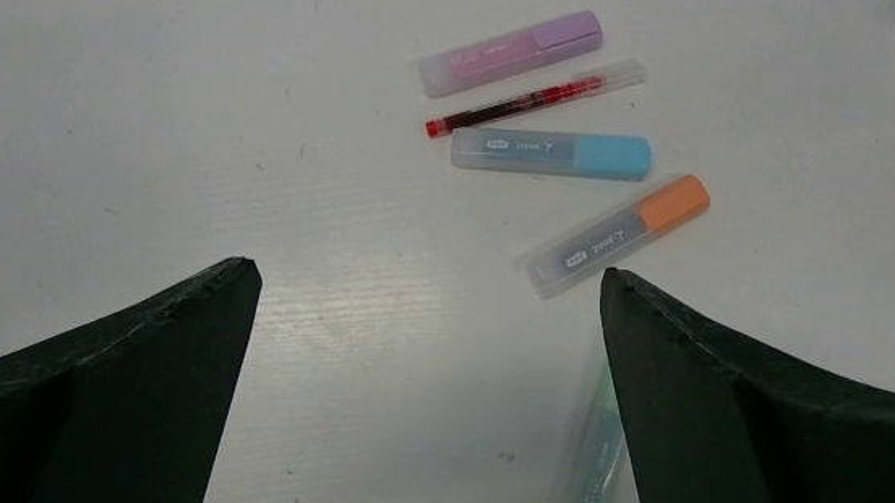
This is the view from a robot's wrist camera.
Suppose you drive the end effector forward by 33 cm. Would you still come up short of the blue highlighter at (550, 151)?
No
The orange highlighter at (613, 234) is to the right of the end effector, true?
Yes
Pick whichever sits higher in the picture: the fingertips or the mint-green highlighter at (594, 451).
The fingertips
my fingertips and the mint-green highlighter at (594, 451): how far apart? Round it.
Approx. 24 cm
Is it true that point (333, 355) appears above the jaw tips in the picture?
No
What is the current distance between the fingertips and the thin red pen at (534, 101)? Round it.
Approx. 26 cm
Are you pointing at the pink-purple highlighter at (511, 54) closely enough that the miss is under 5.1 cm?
No
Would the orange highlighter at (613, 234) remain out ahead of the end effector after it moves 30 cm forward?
No
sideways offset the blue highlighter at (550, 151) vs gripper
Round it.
Right by 6 cm
